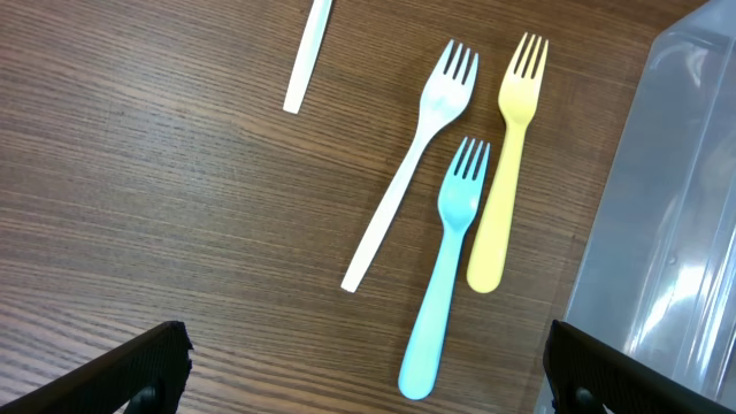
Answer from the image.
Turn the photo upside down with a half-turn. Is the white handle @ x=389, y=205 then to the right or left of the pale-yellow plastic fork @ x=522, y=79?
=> right
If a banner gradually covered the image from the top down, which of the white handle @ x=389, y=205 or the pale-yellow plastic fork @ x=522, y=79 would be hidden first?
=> the pale-yellow plastic fork
